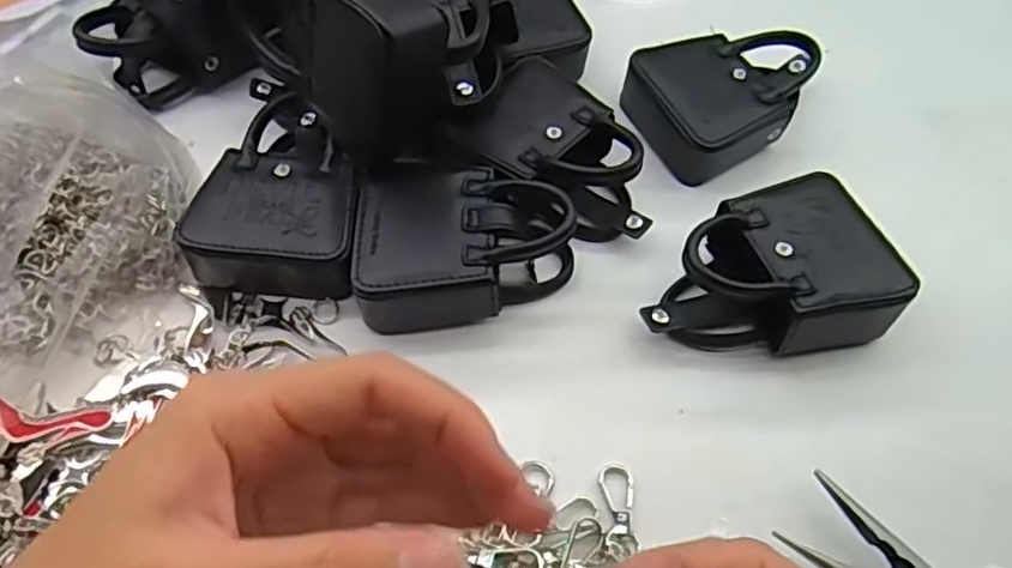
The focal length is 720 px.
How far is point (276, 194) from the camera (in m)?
0.332
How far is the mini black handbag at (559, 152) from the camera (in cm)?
36.4
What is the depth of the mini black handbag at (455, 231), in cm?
33.1
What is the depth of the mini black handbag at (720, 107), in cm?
39.3
